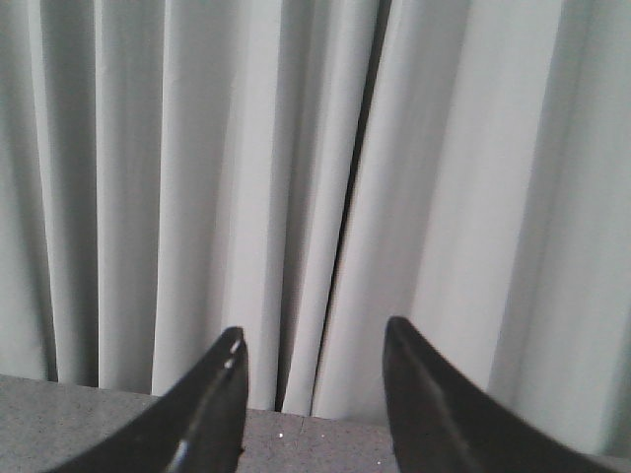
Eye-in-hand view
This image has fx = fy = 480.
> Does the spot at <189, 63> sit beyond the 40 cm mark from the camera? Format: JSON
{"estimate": true}
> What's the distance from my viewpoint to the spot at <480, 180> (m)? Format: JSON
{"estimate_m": 0.628}
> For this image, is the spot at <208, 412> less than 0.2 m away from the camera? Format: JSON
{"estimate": true}
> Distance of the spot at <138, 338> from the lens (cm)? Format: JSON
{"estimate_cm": 74.8}
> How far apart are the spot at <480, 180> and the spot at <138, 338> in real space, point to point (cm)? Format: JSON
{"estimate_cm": 54.9}
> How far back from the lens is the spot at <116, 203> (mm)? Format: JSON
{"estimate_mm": 681}
